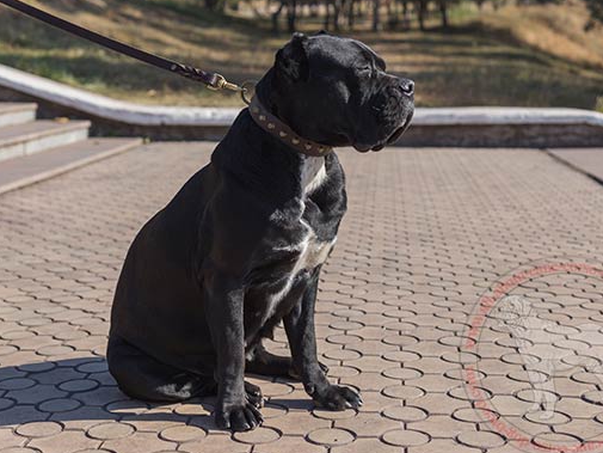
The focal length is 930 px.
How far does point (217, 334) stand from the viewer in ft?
10.9

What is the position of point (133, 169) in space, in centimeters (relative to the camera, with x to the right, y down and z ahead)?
(-191, -65, 1061)

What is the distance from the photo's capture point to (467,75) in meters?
24.6

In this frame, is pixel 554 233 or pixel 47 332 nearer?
pixel 47 332

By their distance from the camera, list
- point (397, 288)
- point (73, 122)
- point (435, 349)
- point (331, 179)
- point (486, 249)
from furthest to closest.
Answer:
point (73, 122) → point (486, 249) → point (397, 288) → point (435, 349) → point (331, 179)

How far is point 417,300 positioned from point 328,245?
2058mm

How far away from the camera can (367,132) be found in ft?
10.2

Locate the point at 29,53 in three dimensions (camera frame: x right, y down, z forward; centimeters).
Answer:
(-510, -325, 1755)

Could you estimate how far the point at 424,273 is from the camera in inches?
239

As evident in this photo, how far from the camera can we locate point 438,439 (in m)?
3.37

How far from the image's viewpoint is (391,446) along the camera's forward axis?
130 inches

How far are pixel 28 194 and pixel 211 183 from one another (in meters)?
5.90

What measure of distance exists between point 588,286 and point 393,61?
82.9 ft

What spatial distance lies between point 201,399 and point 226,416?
382 mm

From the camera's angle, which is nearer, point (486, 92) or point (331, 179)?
point (331, 179)

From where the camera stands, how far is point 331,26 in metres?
50.5

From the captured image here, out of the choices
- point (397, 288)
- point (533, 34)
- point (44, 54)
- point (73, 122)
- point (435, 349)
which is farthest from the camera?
point (533, 34)

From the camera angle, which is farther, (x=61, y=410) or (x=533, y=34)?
(x=533, y=34)

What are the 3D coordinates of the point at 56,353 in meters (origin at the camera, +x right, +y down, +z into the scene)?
(-1.17, 0.60, 4.46)

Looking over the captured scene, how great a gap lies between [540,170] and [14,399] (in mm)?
8171

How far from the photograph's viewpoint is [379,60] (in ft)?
10.7

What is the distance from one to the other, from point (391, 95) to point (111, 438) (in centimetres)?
159

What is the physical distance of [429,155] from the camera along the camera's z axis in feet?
39.9
